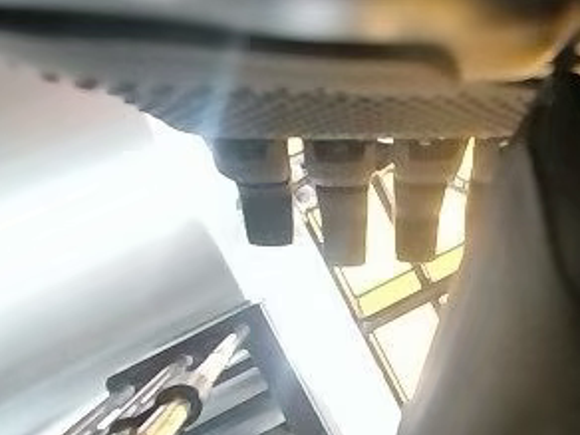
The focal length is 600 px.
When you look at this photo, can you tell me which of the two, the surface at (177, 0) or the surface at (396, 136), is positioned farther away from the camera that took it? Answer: surface at (396, 136)
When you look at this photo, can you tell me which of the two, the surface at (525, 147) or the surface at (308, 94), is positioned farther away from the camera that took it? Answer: surface at (308, 94)
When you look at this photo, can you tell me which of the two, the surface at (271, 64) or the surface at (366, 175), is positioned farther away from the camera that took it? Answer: surface at (366, 175)
